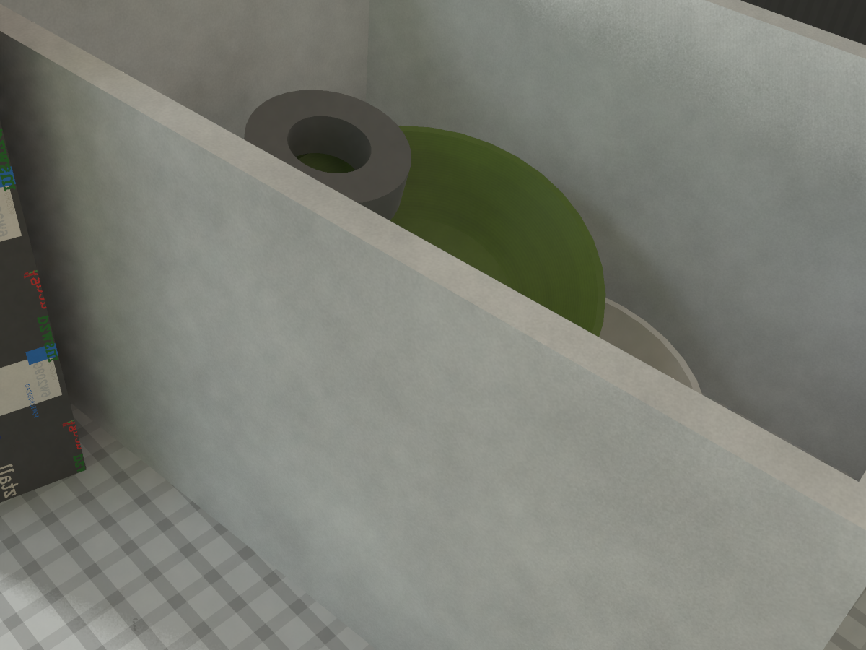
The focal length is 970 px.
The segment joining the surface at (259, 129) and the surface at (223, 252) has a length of 10.7 centimeters.
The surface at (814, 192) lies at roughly 35.6 centimeters from the camera.
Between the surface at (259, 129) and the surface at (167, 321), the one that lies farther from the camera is the surface at (259, 129).
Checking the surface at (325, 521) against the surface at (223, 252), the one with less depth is the surface at (223, 252).
